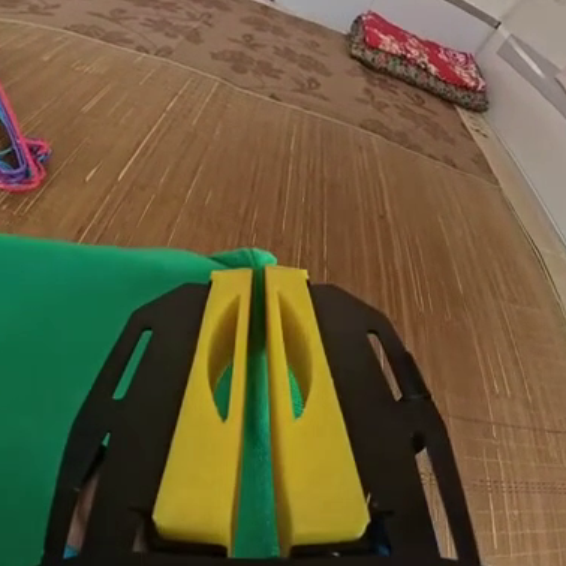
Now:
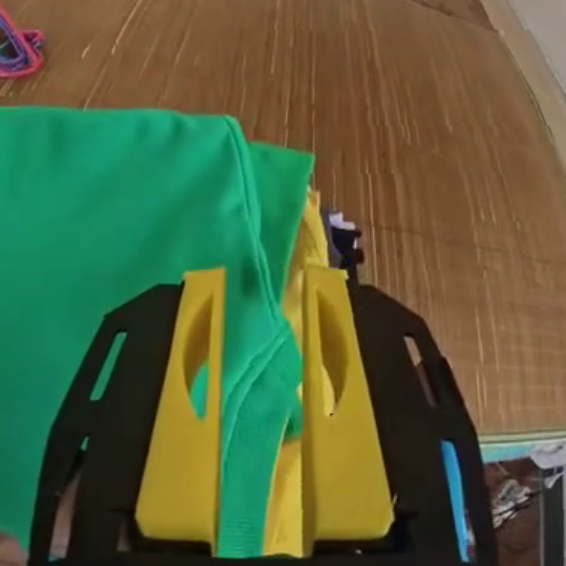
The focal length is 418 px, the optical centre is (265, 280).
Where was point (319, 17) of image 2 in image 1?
[333, 166]
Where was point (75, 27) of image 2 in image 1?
[84, 145]
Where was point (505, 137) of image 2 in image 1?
[514, 298]
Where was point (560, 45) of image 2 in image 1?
[561, 198]
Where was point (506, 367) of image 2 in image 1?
[521, 553]
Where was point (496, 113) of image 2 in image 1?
[504, 272]
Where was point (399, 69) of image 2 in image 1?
[410, 226]
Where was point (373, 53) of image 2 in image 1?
[385, 208]
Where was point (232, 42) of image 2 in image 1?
[245, 186]
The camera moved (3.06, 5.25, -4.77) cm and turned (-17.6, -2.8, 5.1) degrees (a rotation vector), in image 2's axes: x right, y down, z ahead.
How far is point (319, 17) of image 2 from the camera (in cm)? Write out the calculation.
In image 1: (333, 166)
Lens distortion: too large to triangulate
Depth by eye ≈ 70.9 cm
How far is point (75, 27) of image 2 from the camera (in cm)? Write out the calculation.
In image 1: (84, 145)
Lens distortion: too large to triangulate
Depth by eye ≈ 55.8 cm
